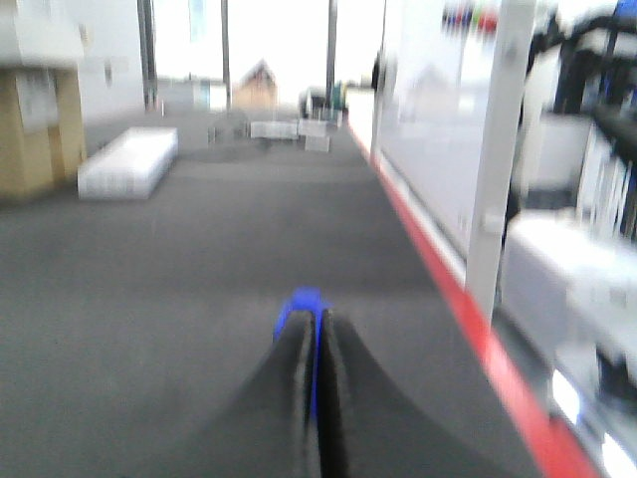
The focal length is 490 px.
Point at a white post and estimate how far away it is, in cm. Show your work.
Location: (493, 169)
Opposite edges: (480, 159), (513, 163)
Size in pixels = sqrt((513 - 480)**2 + (163 - 159)**2) = 33 px
Actual size ~ 3.9 cm
Depth = focal length * actual size / size in pixels = 490 * 3.9 / 33 = 57.9 cm
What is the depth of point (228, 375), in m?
0.451
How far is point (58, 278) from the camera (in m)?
0.643
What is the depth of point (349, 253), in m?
0.775
